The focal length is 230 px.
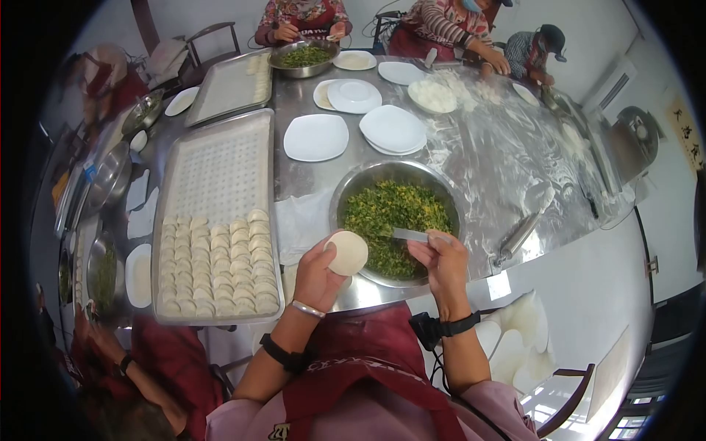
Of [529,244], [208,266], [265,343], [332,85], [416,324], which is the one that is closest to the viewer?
[265,343]

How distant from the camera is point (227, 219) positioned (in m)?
0.501

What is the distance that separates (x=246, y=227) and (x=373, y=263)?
310 mm

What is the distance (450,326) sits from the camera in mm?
314

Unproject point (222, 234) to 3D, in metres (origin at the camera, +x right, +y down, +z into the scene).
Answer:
(-0.351, 0.033, 0.461)

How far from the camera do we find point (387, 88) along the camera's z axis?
750 mm

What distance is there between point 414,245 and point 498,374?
1.801 feet

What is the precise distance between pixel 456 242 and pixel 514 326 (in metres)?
0.476

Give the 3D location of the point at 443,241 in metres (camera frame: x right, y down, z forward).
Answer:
(0.126, 0.035, 0.370)

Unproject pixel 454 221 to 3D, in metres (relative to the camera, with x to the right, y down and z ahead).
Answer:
(0.192, 0.003, 0.483)

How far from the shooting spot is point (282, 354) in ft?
0.900

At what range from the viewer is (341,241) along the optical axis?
1.253 feet

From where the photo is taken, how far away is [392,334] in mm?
487

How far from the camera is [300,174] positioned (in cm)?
56.1

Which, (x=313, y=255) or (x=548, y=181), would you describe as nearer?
(x=313, y=255)

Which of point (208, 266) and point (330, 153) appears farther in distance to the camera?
point (330, 153)

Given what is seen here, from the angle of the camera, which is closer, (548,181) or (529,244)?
(529,244)

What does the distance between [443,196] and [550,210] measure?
483 mm

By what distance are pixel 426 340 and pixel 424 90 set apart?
2.448 feet

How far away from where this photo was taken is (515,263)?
1.764 ft

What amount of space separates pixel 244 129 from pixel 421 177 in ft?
1.786

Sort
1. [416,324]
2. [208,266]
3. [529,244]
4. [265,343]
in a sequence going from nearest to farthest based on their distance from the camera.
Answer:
[265,343]
[416,324]
[208,266]
[529,244]

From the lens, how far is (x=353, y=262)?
38.0cm
